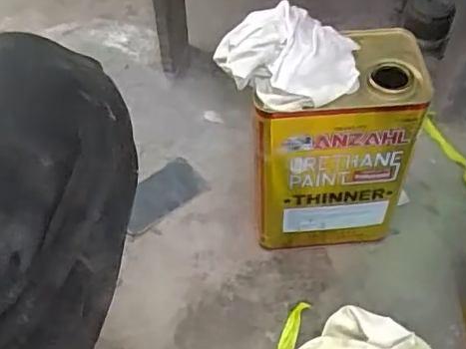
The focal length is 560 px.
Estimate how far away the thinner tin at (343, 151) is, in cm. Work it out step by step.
Edges: (345, 31), (345, 243)
True size: about 24.9 cm
Size in pixels = 243 - 31 = 212 px
Depth = focal length * true size / size in pixels = 560 * 24.9 / 212 = 65.8 cm
